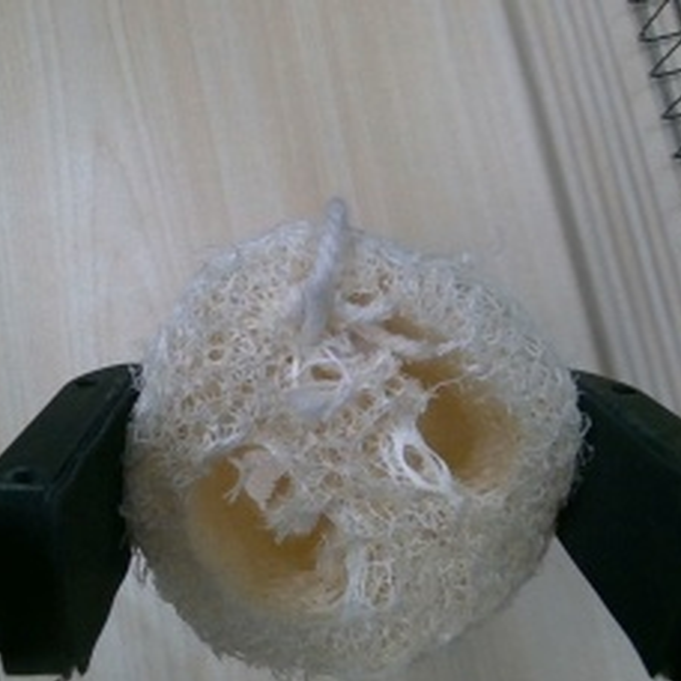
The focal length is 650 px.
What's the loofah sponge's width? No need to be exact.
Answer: 2 in.
